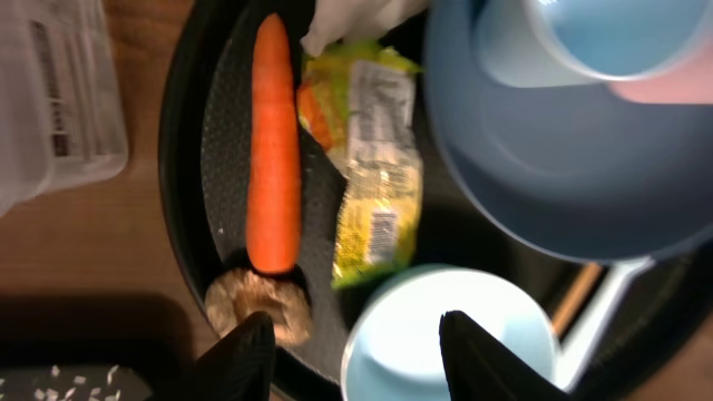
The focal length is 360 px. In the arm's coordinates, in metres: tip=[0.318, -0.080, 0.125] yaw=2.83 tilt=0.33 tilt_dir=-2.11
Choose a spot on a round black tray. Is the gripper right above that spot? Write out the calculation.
Round black tray: pixel (204, 156)
Spot straight below the gripper: (343, 239)
Offset right in the picture ≈ -0.081 m
Offset up in the picture ≈ 0.042 m
Picture right, in the arm's axes = (cos(yaw), sin(yaw)) = (cos(2.83), sin(2.83)) = (-0.952, 0.307)
Picture up, in the arm's axes = (-sin(yaw), cos(yaw)) = (-0.307, -0.952)
Move = offset right × picture right + offset up × picture up = -0.081 × (-0.952, 0.307) + 0.042 × (-0.307, -0.952) = (0.064, -0.065) m
New position = tip + move = (0.318, -0.080) + (0.064, -0.065) = (0.382, -0.145) m
Length of the move = √(0.064² + (-0.065)²) = 0.091 m
Lined up (within 0.02 m)? 0.091 ≥ 0.02, so no
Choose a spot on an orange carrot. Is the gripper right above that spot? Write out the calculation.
Orange carrot: pixel (273, 224)
Spot straight below the gripper: (343, 239)
Offset right in the picture ≈ -0.038 m
Offset up in the picture ≈ 0.006 m
Picture right, in the arm's axes = (cos(yaw), sin(yaw)) = (cos(2.83), sin(2.83)) = (-0.952, 0.307)
Picture up, in the arm's axes = (-sin(yaw), cos(yaw)) = (-0.307, -0.952)
Move = offset right × picture right + offset up × picture up = -0.038 × (-0.952, 0.307) + 0.006 × (-0.307, -0.952) = (0.034, -0.017) m
New position = tip + move = (0.318, -0.080) + (0.034, -0.017) = (0.352, -0.097) m
Length of the move = √(0.034² + (-0.017)²) = 0.038 m
Lined up (within 0.02 m)? 0.038 ≥ 0.02, so no
